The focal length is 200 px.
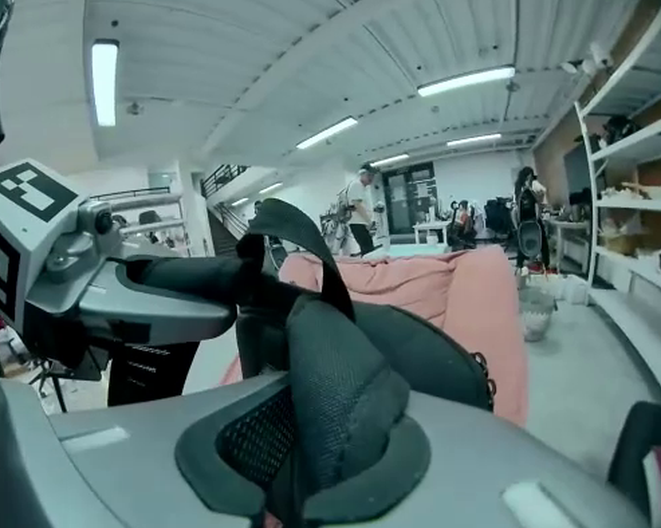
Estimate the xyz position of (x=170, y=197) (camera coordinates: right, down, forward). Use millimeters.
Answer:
(-2678, -1167, 2752)

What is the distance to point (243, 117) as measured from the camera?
2452 millimetres

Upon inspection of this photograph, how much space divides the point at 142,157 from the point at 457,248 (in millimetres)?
6736

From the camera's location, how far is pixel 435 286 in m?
0.454

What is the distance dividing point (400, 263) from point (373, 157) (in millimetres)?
5500

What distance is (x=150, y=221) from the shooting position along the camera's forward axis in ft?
8.017

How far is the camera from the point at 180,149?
2.992 meters

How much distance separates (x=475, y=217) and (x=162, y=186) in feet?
37.716

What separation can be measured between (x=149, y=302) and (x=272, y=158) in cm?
516.8

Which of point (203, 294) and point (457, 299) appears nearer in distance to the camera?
point (203, 294)

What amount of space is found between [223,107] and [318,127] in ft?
6.220

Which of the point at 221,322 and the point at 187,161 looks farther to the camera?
the point at 187,161

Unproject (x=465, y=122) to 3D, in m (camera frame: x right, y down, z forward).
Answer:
(3.063, -3.116, 3.601)

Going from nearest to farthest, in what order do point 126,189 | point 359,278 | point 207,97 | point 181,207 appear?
point 359,278 → point 207,97 → point 181,207 → point 126,189

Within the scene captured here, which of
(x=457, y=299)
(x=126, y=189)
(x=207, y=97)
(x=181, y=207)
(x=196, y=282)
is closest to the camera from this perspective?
(x=196, y=282)

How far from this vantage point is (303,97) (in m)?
2.533

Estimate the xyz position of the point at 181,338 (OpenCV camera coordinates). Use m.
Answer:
(-0.091, 0.046, 0.101)

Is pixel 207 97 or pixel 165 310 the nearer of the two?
pixel 165 310

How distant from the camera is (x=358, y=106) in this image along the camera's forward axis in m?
3.016

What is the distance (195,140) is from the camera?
290.4cm

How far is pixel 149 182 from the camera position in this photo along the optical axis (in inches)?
254.40

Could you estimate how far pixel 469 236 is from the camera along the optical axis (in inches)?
179.78

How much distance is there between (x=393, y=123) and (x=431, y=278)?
450.6 centimetres
